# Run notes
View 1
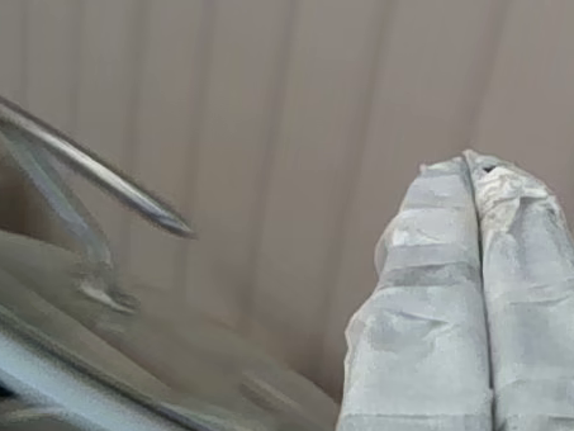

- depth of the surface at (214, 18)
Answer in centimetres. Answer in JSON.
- {"value_cm": 55.6}
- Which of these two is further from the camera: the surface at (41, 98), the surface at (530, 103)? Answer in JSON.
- {"value": "surface at (41, 98)"}
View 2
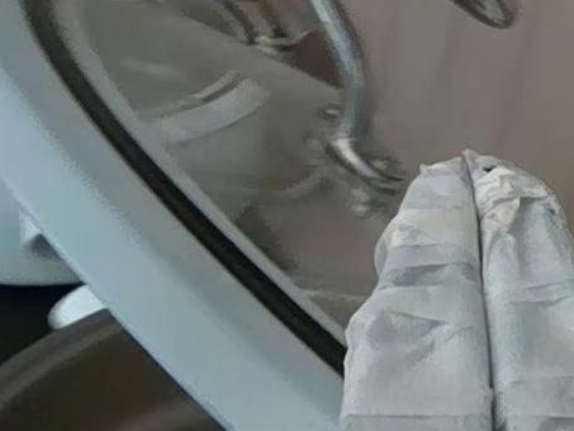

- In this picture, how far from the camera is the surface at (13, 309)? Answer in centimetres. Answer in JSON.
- {"value_cm": 55.1}
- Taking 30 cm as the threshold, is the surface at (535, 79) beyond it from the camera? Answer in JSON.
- {"value": true}
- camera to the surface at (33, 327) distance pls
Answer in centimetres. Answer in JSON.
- {"value_cm": 53.7}
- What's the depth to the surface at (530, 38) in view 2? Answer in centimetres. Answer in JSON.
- {"value_cm": 45.8}
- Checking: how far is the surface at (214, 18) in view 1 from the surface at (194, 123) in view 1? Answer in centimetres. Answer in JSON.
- {"value_cm": 8.3}
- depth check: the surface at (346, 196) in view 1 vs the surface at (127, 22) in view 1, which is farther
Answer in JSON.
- {"value": "surface at (127, 22) in view 1"}
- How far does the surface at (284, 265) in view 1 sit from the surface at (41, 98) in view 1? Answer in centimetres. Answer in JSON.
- {"value_cm": 27.8}
